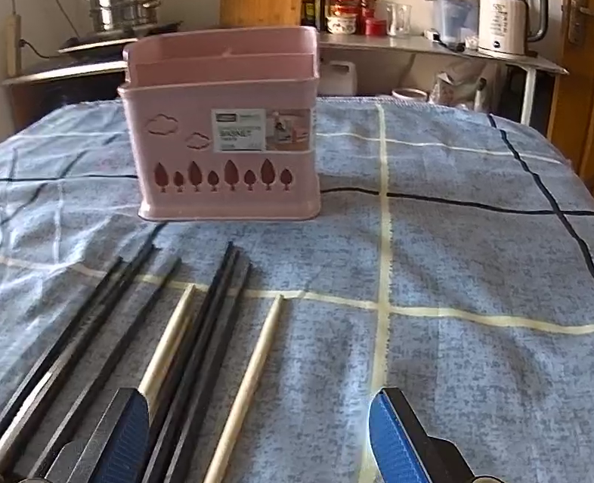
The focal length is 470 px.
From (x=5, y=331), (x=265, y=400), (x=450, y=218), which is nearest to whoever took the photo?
(x=265, y=400)

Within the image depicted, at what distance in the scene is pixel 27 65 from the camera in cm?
145.9

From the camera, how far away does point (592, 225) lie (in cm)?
34.9

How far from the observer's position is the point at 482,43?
46.74 inches

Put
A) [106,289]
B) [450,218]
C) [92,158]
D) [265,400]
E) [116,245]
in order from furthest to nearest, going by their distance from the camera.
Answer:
[92,158]
[450,218]
[116,245]
[106,289]
[265,400]

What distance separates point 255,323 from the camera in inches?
10.02

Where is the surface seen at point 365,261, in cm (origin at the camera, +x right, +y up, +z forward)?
(4.5, -1.3, 30.3)

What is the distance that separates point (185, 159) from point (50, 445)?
23.0 cm

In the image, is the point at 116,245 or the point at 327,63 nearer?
the point at 116,245

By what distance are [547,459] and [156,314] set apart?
22.4 cm

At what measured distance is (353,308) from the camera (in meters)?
0.262

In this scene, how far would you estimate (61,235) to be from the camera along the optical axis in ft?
1.115

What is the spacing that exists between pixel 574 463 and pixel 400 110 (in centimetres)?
52.8

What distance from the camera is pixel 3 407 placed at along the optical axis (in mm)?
193

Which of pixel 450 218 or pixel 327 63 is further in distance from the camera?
pixel 327 63

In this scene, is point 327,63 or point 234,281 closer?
point 234,281

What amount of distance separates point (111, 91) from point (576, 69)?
61.20 inches

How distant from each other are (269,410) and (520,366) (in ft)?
0.442

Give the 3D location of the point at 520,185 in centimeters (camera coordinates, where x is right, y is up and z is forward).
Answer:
(21.8, 5.8, 41.6)

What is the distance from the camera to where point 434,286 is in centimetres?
27.9

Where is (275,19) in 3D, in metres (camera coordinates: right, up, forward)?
(-0.063, 0.808, 1.552)

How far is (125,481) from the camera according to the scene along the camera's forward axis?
86mm

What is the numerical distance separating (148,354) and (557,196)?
14.91 inches
